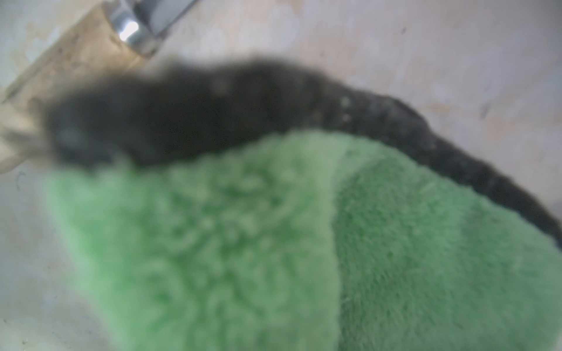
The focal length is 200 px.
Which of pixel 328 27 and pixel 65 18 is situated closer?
pixel 328 27

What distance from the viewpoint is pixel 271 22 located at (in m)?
0.076

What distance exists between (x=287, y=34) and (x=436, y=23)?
50 mm

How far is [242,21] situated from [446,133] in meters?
0.087

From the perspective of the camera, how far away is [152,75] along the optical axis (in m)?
0.092

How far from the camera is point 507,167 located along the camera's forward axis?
71mm

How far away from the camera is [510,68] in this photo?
2.48 inches

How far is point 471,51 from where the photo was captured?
64 millimetres

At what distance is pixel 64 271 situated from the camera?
14.9 centimetres

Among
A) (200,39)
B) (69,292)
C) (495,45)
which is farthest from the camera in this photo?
(69,292)

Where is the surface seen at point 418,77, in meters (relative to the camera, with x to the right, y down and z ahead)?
(0.050, -0.036, 0.069)

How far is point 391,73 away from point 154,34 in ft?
0.324

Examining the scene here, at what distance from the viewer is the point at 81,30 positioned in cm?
8.3

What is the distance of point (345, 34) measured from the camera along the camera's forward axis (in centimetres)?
7.1

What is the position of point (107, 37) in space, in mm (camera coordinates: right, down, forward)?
(-73, -60, 84)

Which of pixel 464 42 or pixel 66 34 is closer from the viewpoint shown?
pixel 464 42

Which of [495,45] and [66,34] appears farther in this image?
[66,34]

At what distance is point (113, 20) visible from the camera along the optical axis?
0.084m

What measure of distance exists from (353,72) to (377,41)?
11 millimetres

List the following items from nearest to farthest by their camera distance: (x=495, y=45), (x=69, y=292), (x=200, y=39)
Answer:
1. (x=495, y=45)
2. (x=200, y=39)
3. (x=69, y=292)

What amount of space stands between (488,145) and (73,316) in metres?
0.285

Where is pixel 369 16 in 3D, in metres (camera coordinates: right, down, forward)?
(0.032, -0.055, 0.068)
